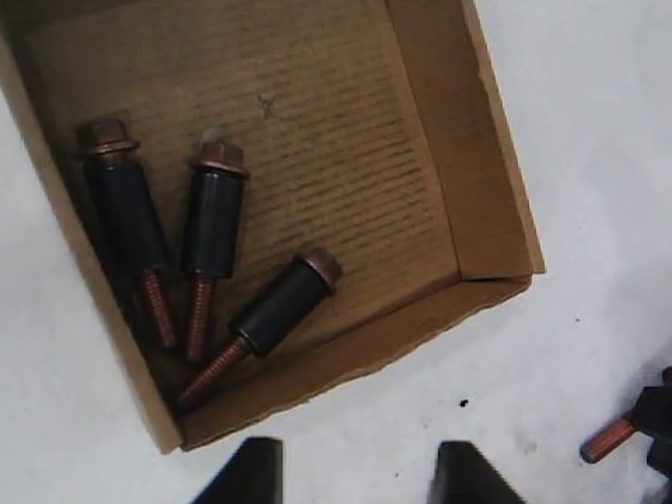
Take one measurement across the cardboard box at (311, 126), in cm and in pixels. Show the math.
Physical span ≈ 15.7 cm
Endpoints: (64, 231), (486, 53)
Span in pixels = √((486 - 64)² + (231 - 53)²) = 458 px
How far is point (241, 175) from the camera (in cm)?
24.0
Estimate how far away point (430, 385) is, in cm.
29.7
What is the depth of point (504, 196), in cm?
26.3
